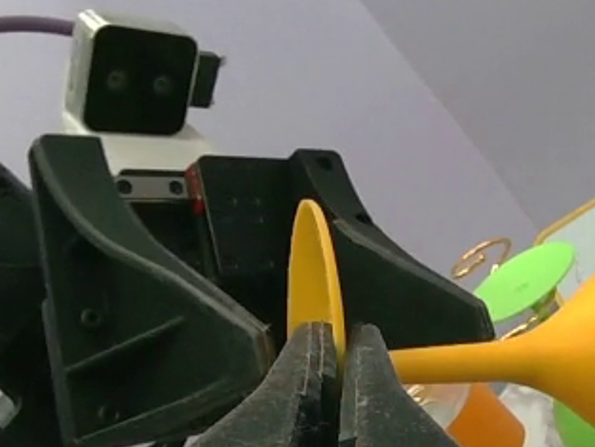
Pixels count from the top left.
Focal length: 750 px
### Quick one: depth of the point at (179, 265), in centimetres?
~20.4 cm

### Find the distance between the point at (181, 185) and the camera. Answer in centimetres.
~28.6 cm

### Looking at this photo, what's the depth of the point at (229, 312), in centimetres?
~18.0 cm

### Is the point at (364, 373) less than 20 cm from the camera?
yes

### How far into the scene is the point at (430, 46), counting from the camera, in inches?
~40.1 in

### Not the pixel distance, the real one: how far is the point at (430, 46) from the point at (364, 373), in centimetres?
~96.3 cm

